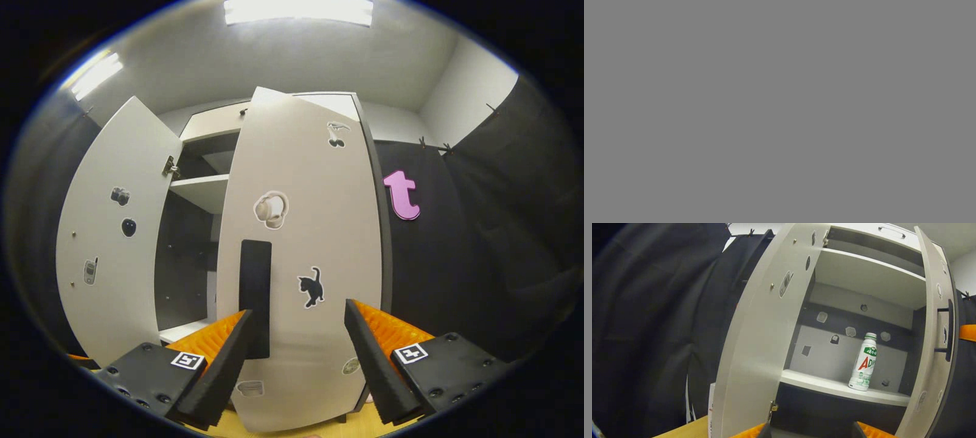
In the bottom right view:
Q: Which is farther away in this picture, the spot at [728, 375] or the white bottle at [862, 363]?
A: The white bottle at [862, 363] is the farther one.
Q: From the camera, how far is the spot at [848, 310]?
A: Maybe 65.5 cm.
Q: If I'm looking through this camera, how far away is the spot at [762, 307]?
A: Estimated at 19.2 cm.
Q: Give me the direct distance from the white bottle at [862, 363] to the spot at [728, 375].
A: Just about 41.2 cm.
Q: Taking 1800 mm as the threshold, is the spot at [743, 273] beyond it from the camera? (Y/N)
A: N
